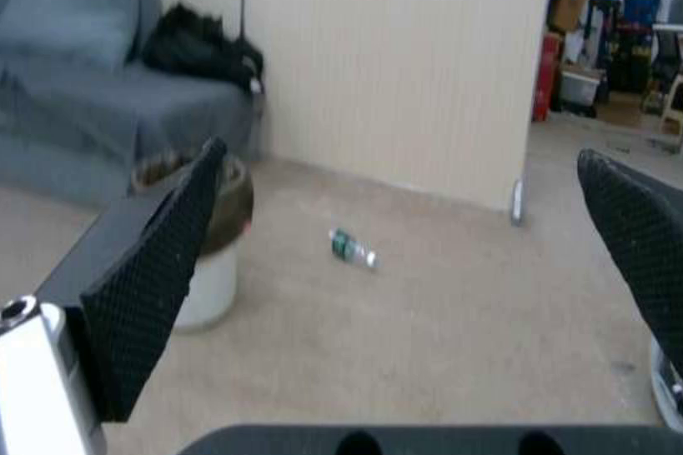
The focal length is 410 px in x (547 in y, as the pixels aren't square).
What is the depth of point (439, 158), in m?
1.82
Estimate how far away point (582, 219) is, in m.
1.81
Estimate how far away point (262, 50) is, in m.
1.91
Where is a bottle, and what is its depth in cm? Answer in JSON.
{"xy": [347, 249], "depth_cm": 125.6}
